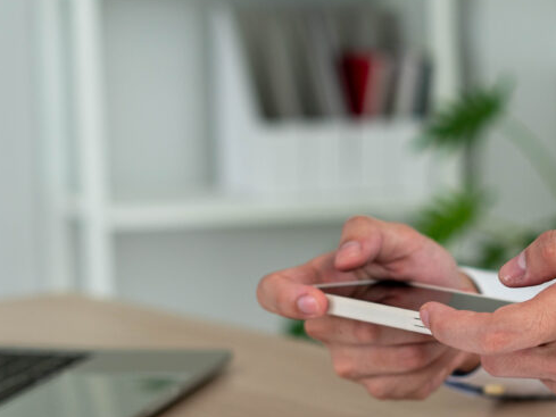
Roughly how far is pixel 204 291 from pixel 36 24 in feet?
2.22

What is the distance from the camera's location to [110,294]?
229 centimetres

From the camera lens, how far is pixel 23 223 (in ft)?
7.72

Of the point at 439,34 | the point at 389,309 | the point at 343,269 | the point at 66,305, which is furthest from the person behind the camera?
the point at 439,34

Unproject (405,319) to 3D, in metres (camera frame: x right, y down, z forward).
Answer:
(0.08, 0.07, 0.66)

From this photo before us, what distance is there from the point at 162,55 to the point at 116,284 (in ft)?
1.65

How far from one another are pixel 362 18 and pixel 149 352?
1562 millimetres

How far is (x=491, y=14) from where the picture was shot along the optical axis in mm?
2429

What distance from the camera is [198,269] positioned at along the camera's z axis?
8.24ft

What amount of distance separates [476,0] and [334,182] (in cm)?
55

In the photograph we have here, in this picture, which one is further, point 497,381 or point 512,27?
point 512,27

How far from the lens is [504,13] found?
2.42 metres

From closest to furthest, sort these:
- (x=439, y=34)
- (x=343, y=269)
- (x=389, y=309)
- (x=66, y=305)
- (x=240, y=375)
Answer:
(x=389, y=309) < (x=343, y=269) < (x=240, y=375) < (x=66, y=305) < (x=439, y=34)

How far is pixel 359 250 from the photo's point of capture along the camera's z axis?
0.82 meters

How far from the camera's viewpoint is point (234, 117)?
2.29m

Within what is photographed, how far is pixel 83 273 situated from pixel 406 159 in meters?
0.73

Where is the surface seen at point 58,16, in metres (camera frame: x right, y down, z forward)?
(-0.44, -0.39, 2.29)

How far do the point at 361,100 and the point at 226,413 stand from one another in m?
1.53

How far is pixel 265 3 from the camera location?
2473mm

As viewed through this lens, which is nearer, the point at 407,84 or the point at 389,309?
the point at 389,309

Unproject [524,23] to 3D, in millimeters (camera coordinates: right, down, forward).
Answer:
(535, -402, 2421)

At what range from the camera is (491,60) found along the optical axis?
8.00 ft

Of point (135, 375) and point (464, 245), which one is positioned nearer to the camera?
point (135, 375)
